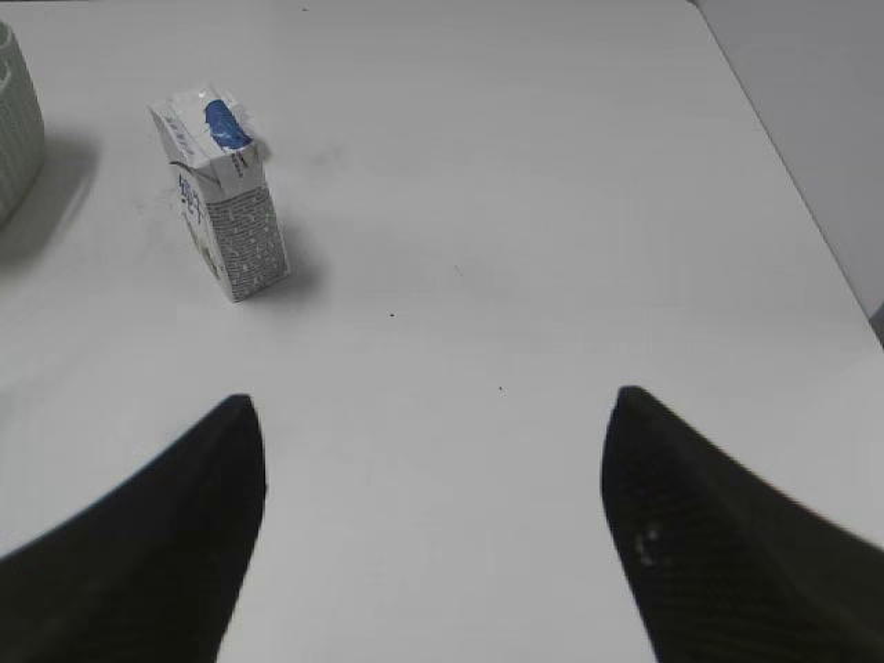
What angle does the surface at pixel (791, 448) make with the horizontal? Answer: 0 degrees
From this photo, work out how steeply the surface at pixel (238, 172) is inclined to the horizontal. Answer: 82 degrees
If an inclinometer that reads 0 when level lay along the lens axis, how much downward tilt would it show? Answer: 54 degrees
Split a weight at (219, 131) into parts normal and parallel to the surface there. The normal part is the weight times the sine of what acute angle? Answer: 83 degrees
